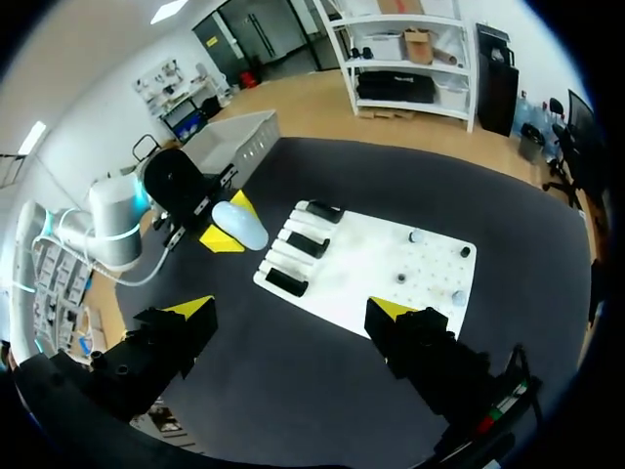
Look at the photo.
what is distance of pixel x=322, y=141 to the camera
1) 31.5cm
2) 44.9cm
2
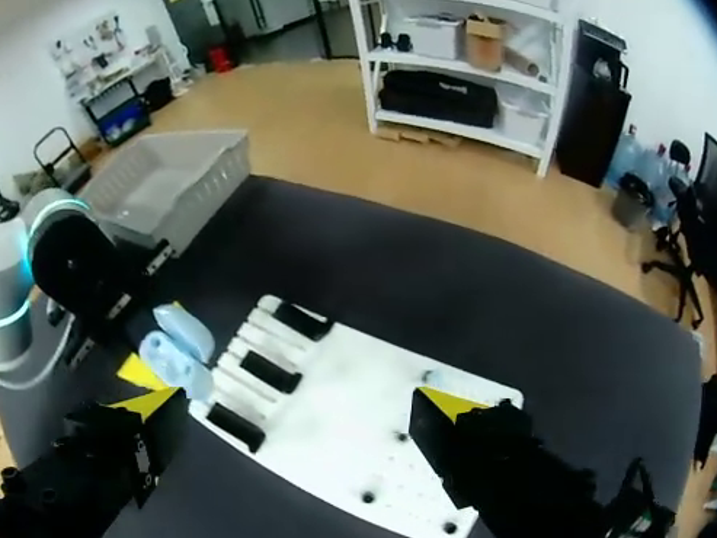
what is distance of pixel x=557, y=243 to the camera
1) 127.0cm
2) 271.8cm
1
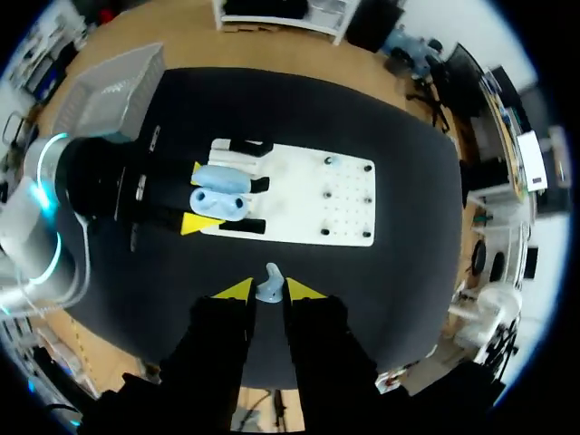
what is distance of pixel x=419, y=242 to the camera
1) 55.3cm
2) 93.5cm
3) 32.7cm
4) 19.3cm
3
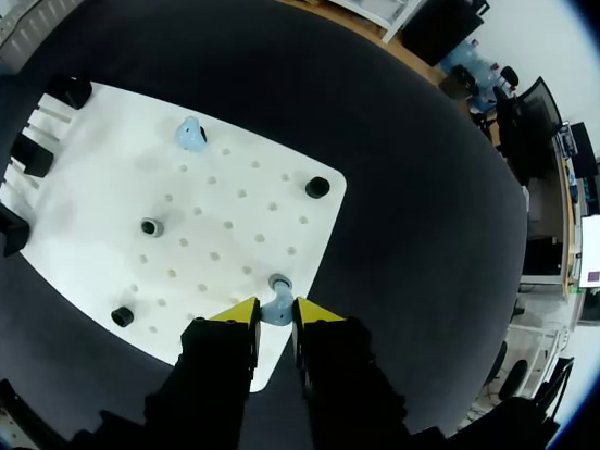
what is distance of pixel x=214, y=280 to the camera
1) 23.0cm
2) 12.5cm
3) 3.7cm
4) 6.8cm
2
